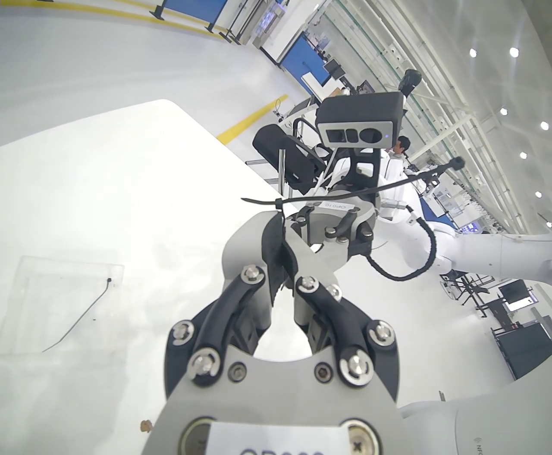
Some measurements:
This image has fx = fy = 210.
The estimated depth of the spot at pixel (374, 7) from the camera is 3.87 metres.
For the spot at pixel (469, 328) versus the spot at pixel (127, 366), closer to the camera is the spot at pixel (127, 366).
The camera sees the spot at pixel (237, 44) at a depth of 3.74 metres.
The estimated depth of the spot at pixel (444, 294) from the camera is 3.55 metres.
